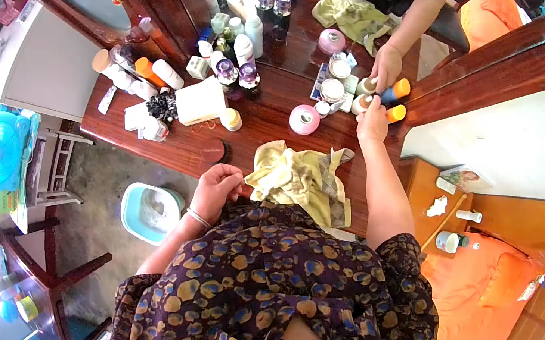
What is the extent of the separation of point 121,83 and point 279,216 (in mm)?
600

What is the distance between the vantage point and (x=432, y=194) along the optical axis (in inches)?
34.81

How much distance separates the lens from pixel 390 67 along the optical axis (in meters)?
0.509

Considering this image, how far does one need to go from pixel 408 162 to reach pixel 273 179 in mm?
659

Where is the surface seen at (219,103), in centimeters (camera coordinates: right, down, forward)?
(-13.6, -16.9, 56.0)

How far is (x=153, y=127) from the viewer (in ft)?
1.794

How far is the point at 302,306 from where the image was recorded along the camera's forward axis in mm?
186

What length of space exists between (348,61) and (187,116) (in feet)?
1.507

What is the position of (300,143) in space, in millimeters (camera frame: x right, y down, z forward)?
(82, -76, 662)

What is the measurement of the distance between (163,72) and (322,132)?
47.3cm

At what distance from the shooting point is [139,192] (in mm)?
1241

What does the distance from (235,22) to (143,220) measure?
1215 mm

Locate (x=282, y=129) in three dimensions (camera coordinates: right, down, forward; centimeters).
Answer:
(2.8, -11.7, 65.4)

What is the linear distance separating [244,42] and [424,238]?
3.546ft

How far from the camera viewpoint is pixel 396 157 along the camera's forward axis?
0.622 metres

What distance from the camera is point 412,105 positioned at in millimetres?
478

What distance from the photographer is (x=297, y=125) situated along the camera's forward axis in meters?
0.581

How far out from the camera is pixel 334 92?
56.4 cm
